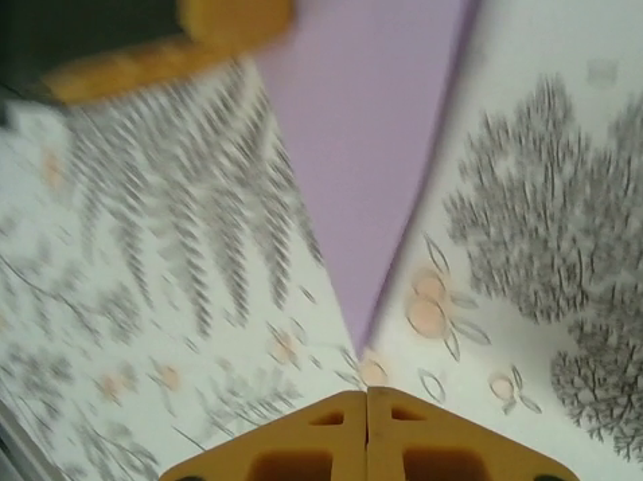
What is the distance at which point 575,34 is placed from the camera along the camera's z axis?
0.340 ft

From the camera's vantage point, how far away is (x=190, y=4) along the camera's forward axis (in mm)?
113

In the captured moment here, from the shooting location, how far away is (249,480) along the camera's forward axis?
0.068 metres

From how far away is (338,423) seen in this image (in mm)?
81

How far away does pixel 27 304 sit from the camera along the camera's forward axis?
262mm

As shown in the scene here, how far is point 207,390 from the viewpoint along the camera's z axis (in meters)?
0.186

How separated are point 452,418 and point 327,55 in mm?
101

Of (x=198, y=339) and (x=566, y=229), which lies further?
(x=198, y=339)

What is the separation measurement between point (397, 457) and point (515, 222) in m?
0.066

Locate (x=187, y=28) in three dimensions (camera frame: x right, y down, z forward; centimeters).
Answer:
(-2.8, -4.5, 11.4)

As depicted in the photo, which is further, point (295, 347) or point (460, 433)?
point (295, 347)

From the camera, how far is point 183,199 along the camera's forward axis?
0.606ft

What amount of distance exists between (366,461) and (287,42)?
0.119 meters

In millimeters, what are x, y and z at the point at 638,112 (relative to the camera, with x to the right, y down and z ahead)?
(62, -25, 98)

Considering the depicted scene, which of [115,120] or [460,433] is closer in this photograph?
[460,433]

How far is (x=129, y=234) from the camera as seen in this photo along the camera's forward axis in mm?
206

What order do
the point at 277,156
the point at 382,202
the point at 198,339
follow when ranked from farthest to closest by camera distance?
the point at 198,339, the point at 277,156, the point at 382,202

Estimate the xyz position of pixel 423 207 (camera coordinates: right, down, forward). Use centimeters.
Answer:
(2.5, -0.8, 12.9)

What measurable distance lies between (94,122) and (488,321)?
17.0 centimetres

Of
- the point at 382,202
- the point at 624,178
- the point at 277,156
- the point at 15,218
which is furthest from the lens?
the point at 15,218

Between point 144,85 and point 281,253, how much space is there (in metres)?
0.059

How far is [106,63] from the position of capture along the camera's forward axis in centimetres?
11.4

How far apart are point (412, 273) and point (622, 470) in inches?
2.45
